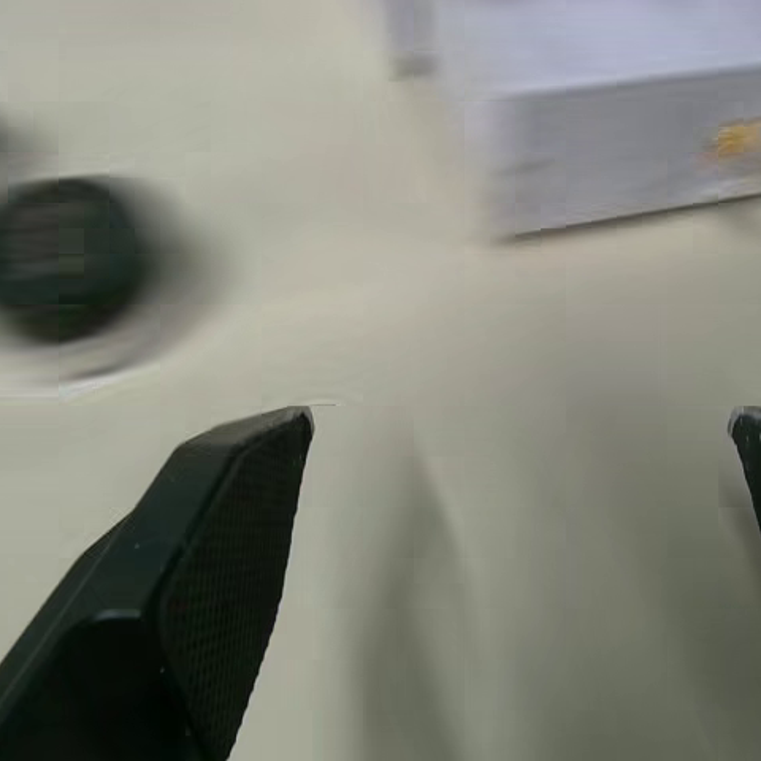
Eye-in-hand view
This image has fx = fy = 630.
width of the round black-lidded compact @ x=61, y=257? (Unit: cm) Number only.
4.2
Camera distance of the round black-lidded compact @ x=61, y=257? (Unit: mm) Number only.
148
